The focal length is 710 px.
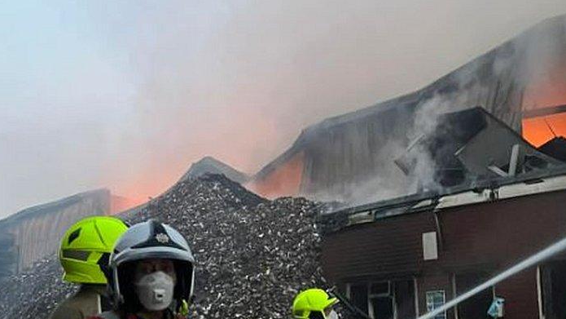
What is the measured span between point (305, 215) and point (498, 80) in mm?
5351

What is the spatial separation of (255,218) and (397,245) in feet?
15.6

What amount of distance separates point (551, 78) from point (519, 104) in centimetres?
83

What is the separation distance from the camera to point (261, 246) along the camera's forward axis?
13.3 m

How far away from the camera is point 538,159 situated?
10.8 meters

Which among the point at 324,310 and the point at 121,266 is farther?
the point at 324,310

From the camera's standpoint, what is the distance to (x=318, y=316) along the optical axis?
4710 millimetres

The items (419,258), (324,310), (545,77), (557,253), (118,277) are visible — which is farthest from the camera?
(545,77)

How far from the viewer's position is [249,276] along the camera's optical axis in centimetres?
1243

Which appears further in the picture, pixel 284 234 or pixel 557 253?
pixel 284 234

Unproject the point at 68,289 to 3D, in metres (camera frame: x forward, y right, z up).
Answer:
(15.24, -4.54, -2.75)

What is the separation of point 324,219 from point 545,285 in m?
4.51

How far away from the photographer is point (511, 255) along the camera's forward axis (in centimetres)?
897

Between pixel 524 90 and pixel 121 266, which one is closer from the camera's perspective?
pixel 121 266

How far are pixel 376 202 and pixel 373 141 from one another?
7.19 m

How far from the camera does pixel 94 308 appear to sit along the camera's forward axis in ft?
9.90

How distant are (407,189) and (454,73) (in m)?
3.80

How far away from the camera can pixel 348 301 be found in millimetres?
11386

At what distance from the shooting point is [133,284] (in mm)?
2111

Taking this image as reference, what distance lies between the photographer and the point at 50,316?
9.99 ft

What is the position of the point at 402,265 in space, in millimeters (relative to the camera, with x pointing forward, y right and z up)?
(10452, 1767, -1563)

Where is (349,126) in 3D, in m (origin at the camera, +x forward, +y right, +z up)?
(19.08, 1.79, 0.87)

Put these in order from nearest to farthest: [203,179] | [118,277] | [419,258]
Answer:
[118,277]
[419,258]
[203,179]
